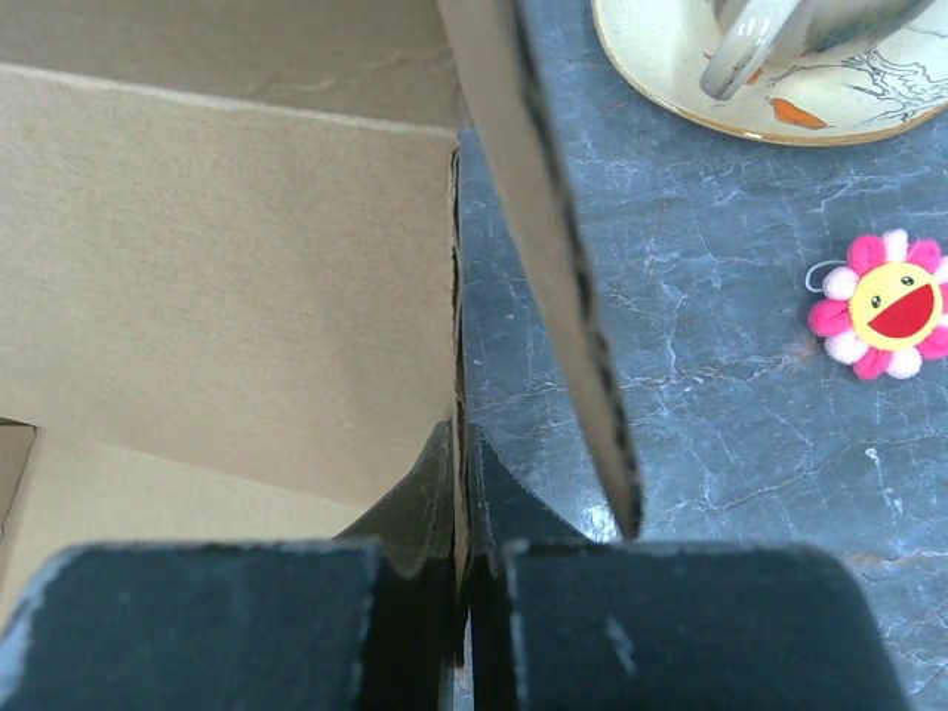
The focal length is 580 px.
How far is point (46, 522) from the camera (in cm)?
29.8
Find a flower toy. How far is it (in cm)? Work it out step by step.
Position in the image: (880, 319)
Edge pixels: (878, 236), (878, 376)
Size in pixels = 376 - 236 = 140 px
True size ≈ 6.4 cm
Distance = focal length · true size / size in pixels = 580 · 6.4 / 140 = 26.5 cm
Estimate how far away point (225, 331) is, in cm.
15.8
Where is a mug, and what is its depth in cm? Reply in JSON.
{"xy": [805, 33], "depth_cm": 23.5}
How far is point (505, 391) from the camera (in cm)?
29.3
